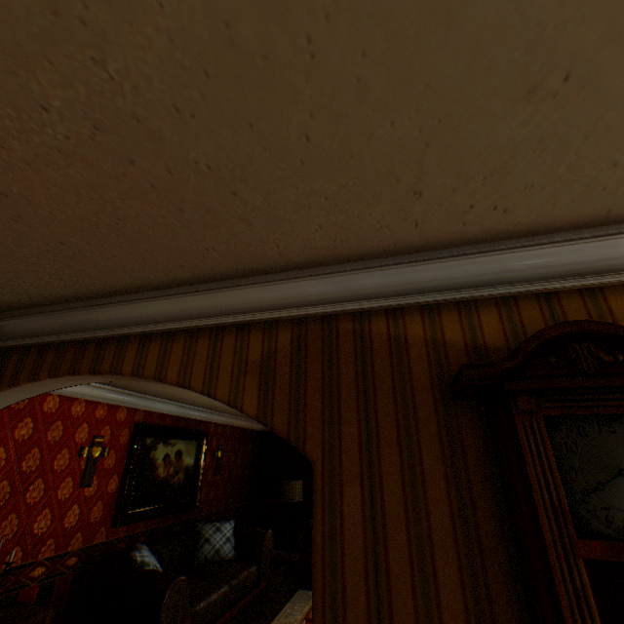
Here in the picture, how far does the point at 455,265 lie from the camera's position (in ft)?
4.74

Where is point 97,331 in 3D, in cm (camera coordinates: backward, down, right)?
(-195, 12, -134)

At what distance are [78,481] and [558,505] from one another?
5.14 metres

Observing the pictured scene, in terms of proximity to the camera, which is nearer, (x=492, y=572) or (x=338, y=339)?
(x=492, y=572)

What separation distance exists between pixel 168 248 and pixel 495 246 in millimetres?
1491

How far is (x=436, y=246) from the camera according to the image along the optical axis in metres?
1.43

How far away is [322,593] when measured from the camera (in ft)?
3.77

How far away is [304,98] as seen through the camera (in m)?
0.84

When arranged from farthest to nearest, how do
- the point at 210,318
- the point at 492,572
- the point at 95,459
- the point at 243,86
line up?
the point at 95,459
the point at 210,318
the point at 492,572
the point at 243,86

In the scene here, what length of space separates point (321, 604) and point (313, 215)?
4.78 ft

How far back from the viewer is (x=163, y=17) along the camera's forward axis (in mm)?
688

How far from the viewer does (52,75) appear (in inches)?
31.4

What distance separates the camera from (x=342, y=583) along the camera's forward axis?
3.76 ft

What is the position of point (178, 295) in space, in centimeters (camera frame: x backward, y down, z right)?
(-180, -9, -77)

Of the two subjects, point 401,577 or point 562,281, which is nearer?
point 401,577

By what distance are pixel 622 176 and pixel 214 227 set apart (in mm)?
1500

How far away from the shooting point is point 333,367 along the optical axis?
1.49 meters

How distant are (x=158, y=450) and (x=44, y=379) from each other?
3974mm

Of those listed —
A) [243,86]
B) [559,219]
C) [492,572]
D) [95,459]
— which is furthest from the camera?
[95,459]

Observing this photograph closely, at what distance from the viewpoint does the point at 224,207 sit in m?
1.21

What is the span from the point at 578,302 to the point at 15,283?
2856mm

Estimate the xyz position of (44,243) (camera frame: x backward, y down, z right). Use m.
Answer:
(-1.44, -0.32, -1.23)

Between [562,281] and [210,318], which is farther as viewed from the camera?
[210,318]
